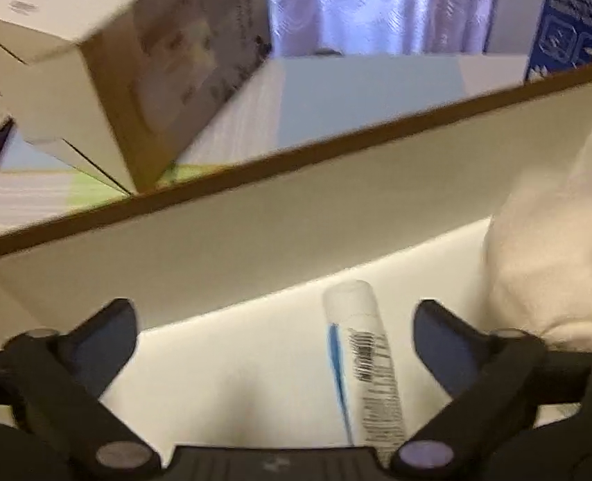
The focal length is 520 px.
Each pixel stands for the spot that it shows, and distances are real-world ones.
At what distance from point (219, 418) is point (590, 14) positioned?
1.051 ft

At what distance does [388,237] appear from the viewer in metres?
0.28

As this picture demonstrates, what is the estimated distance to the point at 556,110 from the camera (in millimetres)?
239

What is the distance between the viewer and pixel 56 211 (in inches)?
13.20

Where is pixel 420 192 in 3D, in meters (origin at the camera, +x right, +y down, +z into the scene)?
(0.063, -0.024, 0.256)

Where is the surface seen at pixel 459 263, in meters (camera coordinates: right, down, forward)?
(0.098, 0.015, 0.301)

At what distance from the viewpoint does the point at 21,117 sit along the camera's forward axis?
1.106 feet

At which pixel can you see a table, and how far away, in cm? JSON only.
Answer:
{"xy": [359, 88], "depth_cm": 39.1}

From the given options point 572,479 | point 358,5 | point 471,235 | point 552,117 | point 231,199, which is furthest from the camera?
point 358,5

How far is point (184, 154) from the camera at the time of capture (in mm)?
359

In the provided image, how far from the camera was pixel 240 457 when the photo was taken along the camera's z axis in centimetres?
6.4

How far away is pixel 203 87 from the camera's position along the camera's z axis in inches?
13.51

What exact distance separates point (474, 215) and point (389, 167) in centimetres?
10.1

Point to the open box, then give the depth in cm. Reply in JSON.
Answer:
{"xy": [292, 159], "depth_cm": 20.6}

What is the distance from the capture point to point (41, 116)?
1.024ft

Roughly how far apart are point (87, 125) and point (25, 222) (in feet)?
0.32

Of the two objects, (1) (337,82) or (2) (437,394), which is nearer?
(2) (437,394)

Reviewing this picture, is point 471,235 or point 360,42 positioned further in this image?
point 360,42

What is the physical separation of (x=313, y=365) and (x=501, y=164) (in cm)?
14.8
